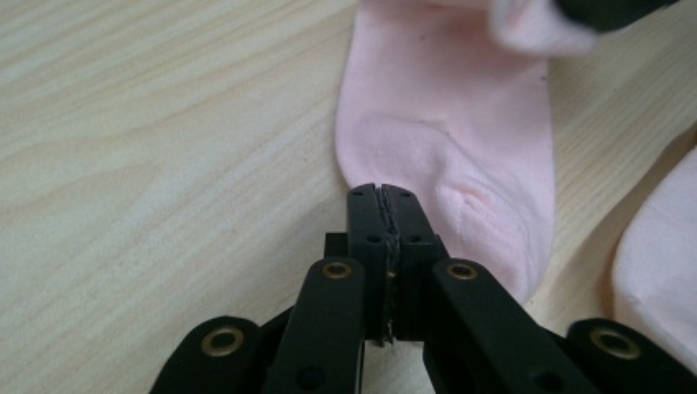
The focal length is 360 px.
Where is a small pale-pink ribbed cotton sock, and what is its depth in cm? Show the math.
Pixel: (444, 125)
Endpoints: (339, 110), (551, 155)
Apparent span = √((551 − 339)² + (155 − 110)²) = 217 px
Physical span ≈ 8.0 cm
Distance = focal length × physical span ÷ apparent span = 360 × 8.0 ÷ 217 = 13.3 cm
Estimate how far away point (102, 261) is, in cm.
10.1
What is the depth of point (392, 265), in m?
0.07
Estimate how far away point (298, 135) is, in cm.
12.1
